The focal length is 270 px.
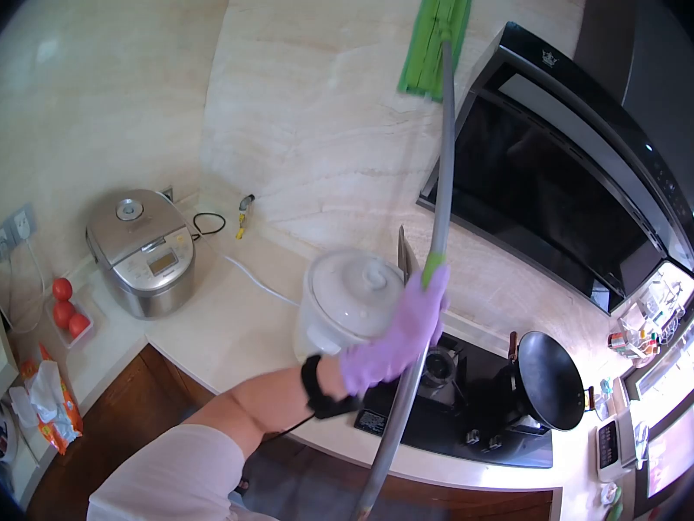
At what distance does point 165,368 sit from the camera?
72.0 centimetres

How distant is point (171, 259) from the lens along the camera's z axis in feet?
1.750

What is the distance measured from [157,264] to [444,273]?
1.923 feet

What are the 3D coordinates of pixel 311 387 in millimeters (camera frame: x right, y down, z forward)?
(-41, 148, 286)

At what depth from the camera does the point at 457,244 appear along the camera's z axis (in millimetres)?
787

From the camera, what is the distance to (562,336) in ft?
2.625

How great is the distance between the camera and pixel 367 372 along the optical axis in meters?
0.274

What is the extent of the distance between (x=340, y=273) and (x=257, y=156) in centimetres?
56.6

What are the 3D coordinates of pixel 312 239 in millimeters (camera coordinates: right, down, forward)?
(-125, -75, 961)

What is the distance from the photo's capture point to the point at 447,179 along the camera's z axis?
0.350 metres

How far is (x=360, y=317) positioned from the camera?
493mm

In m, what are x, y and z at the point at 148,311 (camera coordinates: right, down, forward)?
(-0.533, 0.141, 0.563)

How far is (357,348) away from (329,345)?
21.9cm

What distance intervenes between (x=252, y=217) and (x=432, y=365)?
0.820m

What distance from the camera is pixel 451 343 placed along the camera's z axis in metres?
0.822

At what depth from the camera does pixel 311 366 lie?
11.78 inches
